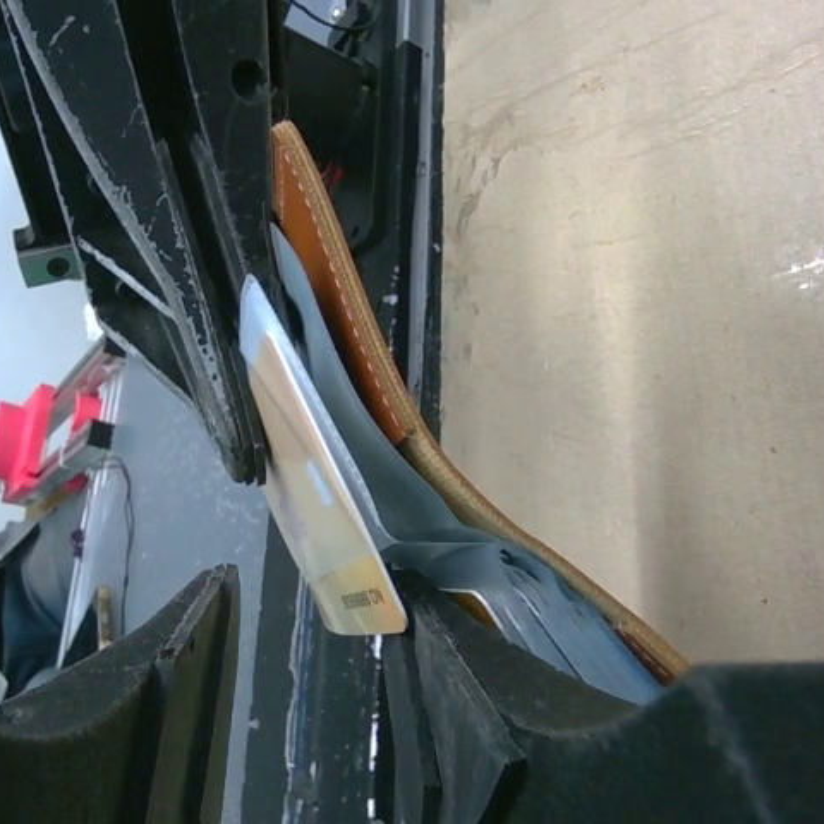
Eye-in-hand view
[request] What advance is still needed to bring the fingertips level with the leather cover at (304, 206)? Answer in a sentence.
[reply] The along-axis distance from the fingertips to the leather cover at (304, 206) works out to 0.030m.
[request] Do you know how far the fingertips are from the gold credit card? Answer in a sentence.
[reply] The gold credit card is located 0.025m from the end effector's fingertips.
